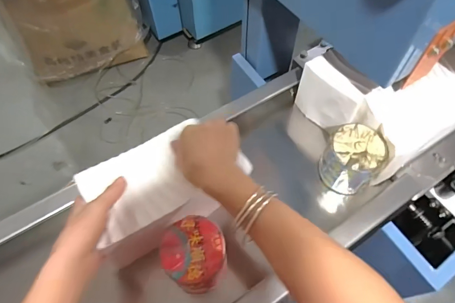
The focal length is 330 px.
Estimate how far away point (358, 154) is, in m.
0.505
